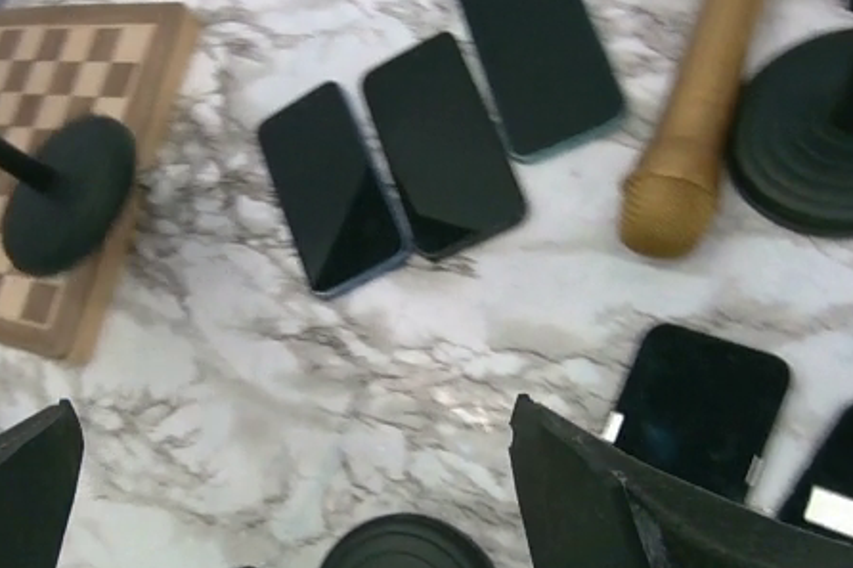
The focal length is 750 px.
1. Would a person facing the camera see the golden-brown microphone at (670, 194) to the left of the black phone at (347, 226)?
A) no
B) yes
B)
2. Would you be wrong to say the golden-brown microphone at (670, 194) is in neither the centre nor the left of the picture?
A) yes
B) no
B)
